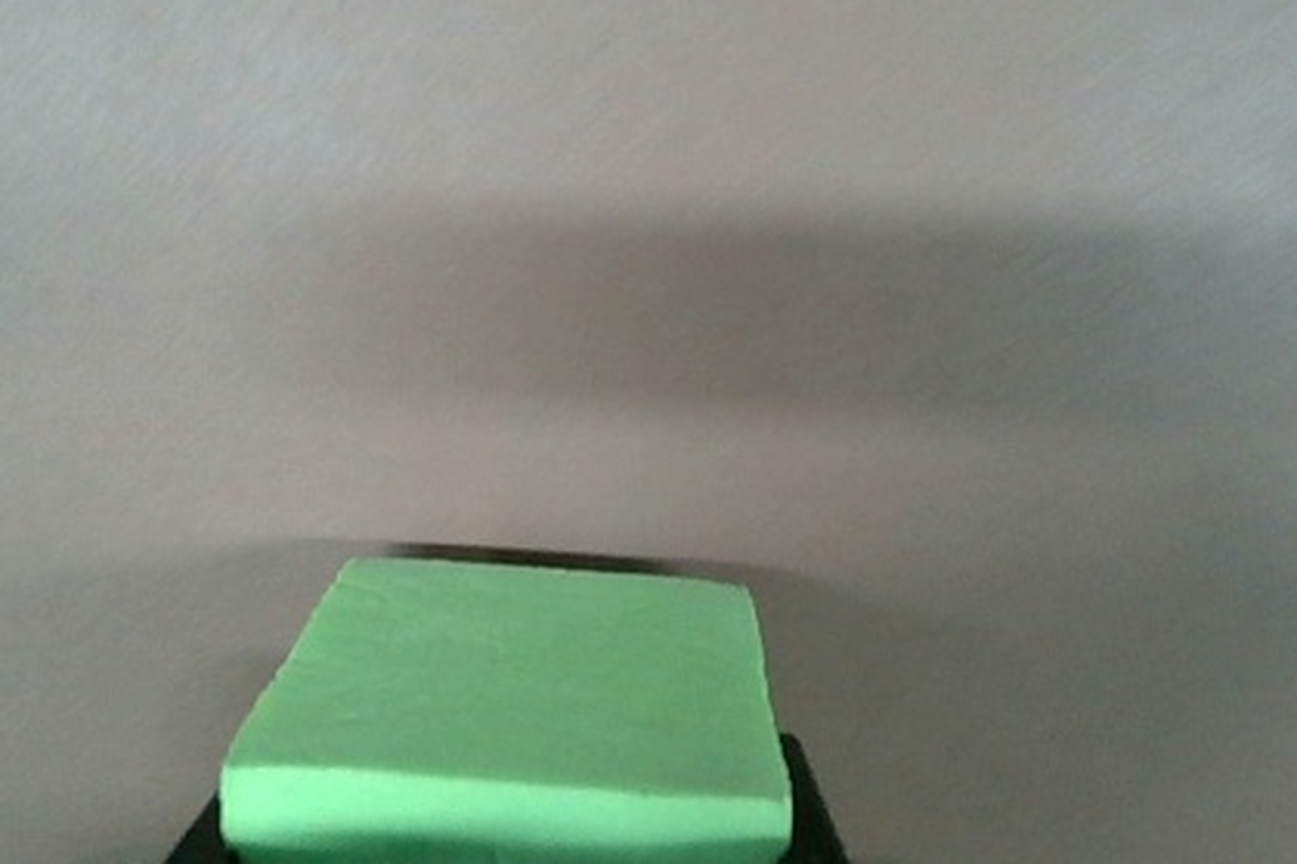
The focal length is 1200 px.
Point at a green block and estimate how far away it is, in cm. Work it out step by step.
Pixel: (509, 809)
Endpoints: (224, 831), (787, 831)
Apparent span = 787 - 224 = 563 px
Physical span: about 5.9 cm
Depth = focal length * physical span / apparent span = 1200 * 5.9 / 563 = 12.6 cm
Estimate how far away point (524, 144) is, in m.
0.19
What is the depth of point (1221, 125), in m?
0.19
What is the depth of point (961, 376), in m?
0.19
